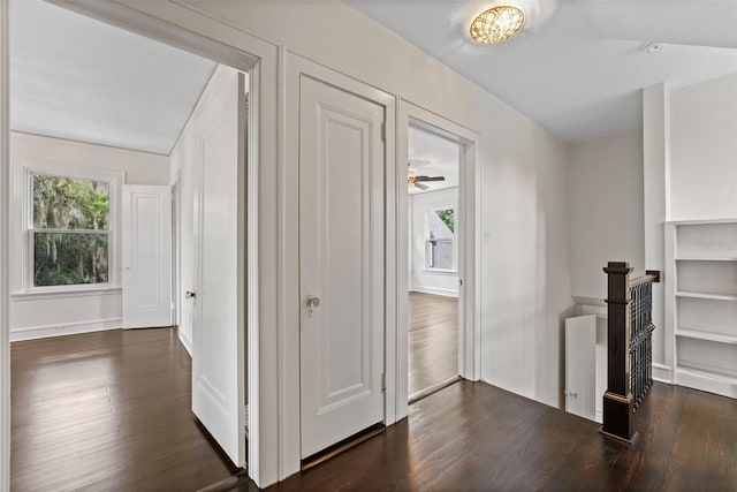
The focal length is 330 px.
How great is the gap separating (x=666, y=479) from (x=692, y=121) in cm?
305

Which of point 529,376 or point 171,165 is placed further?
point 171,165

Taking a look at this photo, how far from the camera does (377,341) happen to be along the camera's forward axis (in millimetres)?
2176

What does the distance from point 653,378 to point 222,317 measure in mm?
3771

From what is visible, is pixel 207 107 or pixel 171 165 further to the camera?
pixel 171 165

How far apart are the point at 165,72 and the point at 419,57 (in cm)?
211

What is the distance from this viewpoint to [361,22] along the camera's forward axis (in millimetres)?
2059

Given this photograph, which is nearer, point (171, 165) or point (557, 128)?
point (557, 128)

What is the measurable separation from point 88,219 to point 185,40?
182 inches

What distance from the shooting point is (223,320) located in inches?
76.5

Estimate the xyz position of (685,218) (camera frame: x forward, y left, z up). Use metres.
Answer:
(3.04, -2.93, 0.26)

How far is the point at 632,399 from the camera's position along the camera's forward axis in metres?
2.31

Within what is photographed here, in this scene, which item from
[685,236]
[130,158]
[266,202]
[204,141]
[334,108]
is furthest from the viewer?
[130,158]

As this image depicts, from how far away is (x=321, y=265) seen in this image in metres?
1.91

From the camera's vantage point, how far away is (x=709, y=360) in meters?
2.92

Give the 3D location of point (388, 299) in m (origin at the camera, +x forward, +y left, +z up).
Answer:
(2.24, -0.14, -0.36)

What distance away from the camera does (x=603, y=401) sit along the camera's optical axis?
2172 millimetres

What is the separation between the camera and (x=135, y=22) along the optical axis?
1.35 meters

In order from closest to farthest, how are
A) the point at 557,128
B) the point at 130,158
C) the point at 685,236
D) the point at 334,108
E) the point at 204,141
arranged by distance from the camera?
the point at 334,108 < the point at 204,141 < the point at 685,236 < the point at 557,128 < the point at 130,158

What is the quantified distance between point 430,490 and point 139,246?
499 centimetres

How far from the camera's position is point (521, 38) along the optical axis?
2.31 meters

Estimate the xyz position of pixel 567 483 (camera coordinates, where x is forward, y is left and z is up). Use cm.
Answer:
(168, -101, -121)

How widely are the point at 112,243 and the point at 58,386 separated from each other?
2.62 metres
